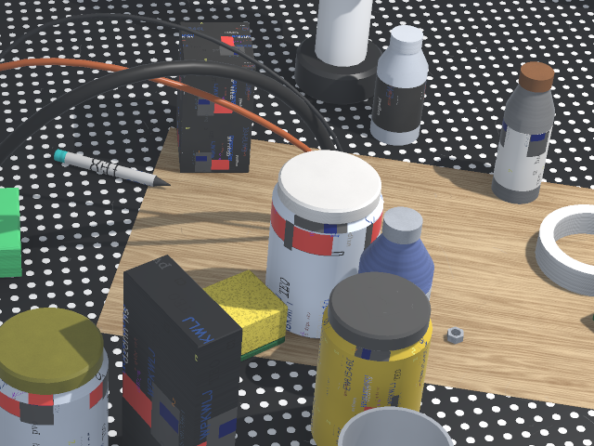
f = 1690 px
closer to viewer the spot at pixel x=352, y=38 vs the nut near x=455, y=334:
nut near x=455, y=334
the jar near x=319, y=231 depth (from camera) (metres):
1.32
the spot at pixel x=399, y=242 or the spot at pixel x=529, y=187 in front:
spot at pixel x=399, y=242
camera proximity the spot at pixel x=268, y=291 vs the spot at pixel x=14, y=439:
spot at pixel x=14, y=439
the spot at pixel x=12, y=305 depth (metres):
1.40
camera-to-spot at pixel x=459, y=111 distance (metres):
1.67
